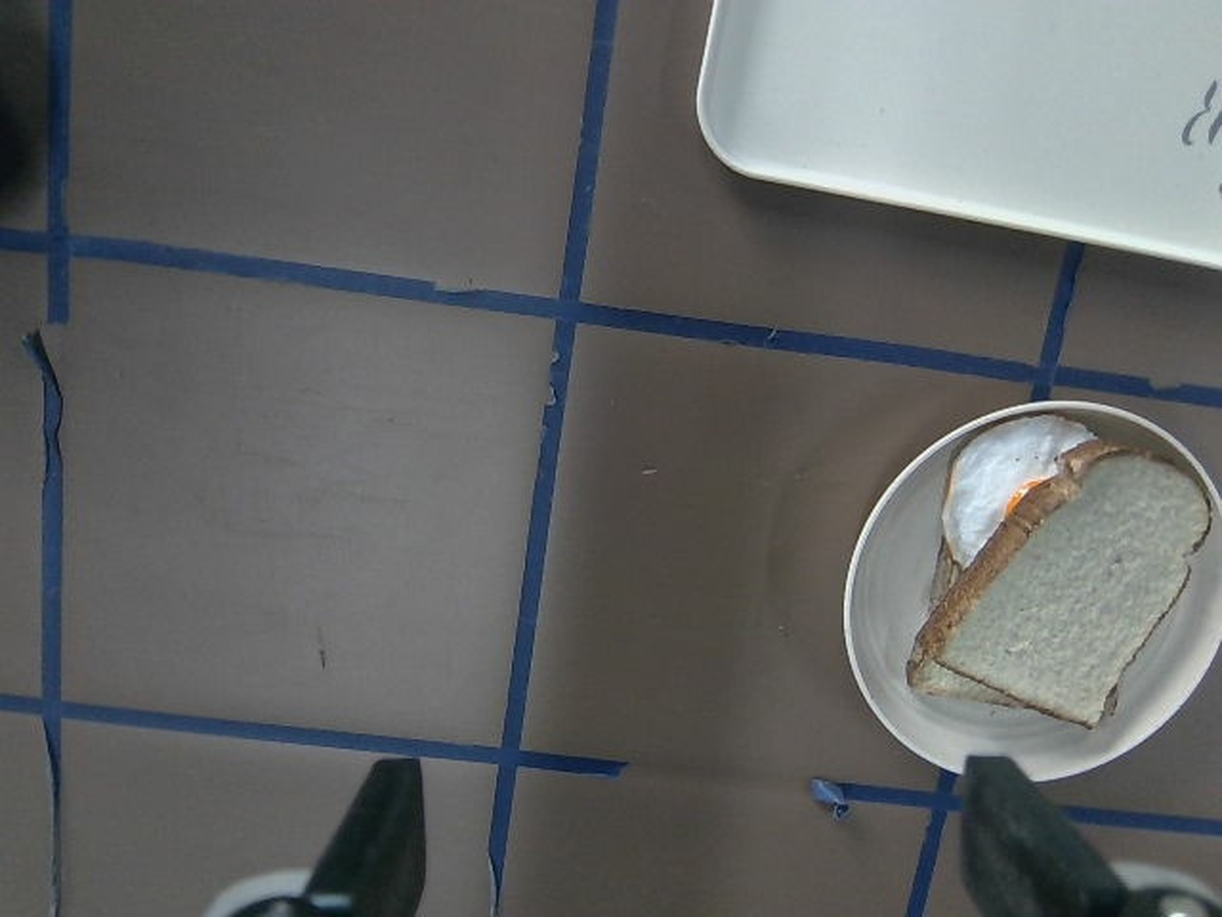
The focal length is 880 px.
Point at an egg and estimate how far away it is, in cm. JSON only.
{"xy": [1007, 459], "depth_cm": 42.6}
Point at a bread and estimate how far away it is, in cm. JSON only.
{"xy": [1045, 619], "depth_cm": 43.0}
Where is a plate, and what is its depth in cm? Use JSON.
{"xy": [948, 730], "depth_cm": 46.9}
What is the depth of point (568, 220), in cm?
42.0
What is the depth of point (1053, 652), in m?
0.44
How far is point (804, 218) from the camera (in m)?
0.42
